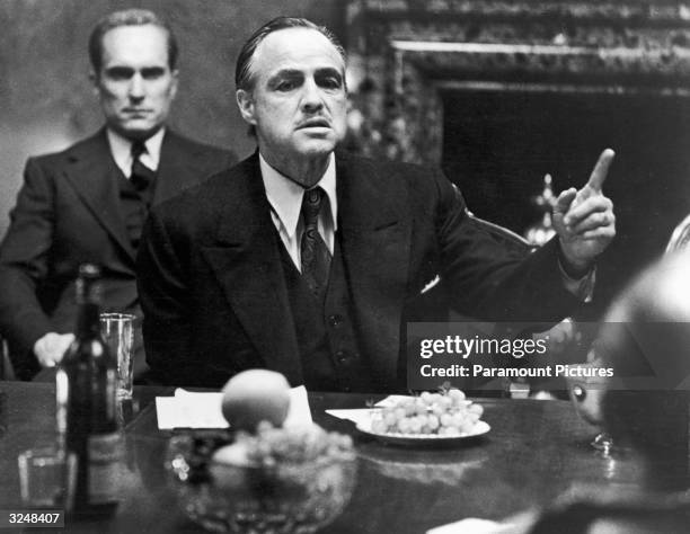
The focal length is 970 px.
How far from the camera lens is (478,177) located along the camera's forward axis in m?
2.66

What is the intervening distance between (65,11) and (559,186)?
143cm

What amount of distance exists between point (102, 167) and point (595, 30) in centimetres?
138

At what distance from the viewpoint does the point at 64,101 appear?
266 cm

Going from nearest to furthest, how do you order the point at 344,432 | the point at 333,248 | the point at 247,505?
the point at 247,505
the point at 344,432
the point at 333,248

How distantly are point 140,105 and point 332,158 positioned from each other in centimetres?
57

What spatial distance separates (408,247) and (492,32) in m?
0.64

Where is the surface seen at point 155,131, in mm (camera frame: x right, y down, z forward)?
(-517, -369, 2641)

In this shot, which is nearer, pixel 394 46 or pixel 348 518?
pixel 348 518

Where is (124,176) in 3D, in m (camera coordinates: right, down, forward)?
(-0.60, -0.25, 2.63)

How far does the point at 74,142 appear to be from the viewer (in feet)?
8.64

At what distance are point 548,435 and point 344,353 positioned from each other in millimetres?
864

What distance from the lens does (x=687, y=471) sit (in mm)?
1369

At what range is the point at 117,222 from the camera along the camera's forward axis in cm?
259

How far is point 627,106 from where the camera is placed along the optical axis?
268 centimetres

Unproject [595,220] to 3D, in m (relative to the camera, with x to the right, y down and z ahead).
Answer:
(0.53, -0.10, 2.06)

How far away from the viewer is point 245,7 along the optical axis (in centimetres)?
261

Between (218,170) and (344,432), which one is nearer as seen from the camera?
(344,432)

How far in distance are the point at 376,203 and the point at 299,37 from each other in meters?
0.46

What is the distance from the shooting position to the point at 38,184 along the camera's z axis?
8.62 feet

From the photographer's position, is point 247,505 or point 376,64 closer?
point 247,505

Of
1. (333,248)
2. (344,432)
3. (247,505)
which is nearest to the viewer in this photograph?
(247,505)

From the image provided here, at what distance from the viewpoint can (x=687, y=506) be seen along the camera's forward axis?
2.34 feet
